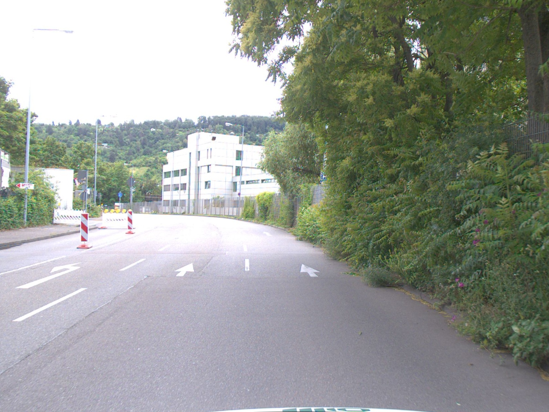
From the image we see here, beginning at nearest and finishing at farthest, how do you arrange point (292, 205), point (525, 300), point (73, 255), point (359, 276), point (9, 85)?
point (525, 300)
point (359, 276)
point (73, 255)
point (9, 85)
point (292, 205)

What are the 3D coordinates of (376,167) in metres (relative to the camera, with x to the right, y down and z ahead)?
(2.33, -0.84, 12.57)

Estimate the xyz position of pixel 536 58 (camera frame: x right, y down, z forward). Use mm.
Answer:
(4401, -2366, 9135)

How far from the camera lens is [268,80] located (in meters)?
14.8

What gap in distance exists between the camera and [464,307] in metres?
7.85

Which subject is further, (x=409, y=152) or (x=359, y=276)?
(x=359, y=276)

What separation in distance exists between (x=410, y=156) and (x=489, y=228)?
13.0ft

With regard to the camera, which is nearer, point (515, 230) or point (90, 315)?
point (515, 230)

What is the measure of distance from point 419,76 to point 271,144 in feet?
84.9

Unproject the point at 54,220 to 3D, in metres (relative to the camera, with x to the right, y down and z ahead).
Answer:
(-15.46, 0.99, 39.62)

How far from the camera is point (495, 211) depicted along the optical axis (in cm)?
651

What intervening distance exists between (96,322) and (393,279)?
5.82 metres

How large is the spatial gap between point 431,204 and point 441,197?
0.23 m

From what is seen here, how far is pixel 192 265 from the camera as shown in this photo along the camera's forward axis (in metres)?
15.5

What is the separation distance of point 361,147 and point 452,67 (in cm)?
429

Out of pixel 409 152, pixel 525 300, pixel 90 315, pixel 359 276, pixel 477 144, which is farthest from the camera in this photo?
pixel 359 276

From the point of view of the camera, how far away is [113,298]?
9.74 meters

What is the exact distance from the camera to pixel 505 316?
20.5 feet

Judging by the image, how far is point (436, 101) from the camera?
1356 centimetres

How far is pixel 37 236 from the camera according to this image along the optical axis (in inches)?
1125

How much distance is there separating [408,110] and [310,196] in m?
18.5

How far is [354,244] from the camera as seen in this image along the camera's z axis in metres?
13.2
